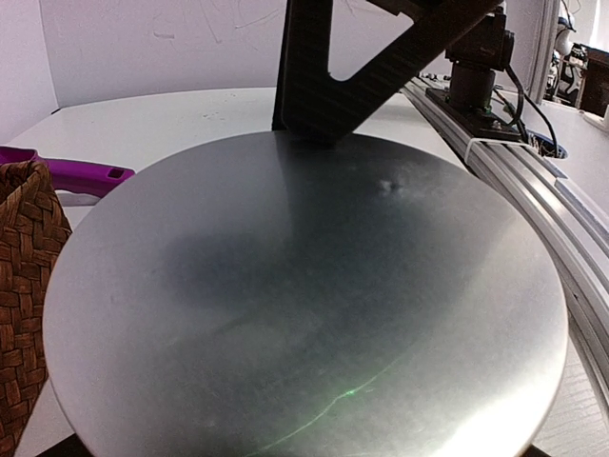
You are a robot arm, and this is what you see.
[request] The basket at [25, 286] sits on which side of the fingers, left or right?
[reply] My answer: left.
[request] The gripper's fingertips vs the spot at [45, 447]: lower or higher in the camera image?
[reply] The gripper's fingertips are higher in the camera image.
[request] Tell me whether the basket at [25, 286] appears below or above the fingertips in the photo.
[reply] The basket at [25, 286] appears above the fingertips in the photo.
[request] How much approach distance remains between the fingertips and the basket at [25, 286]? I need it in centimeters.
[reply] Still 2.2 cm.
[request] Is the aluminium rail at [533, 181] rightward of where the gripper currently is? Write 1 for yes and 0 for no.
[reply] 1
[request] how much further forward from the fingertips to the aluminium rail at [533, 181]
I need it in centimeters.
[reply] The aluminium rail at [533, 181] is 17.3 cm ahead.
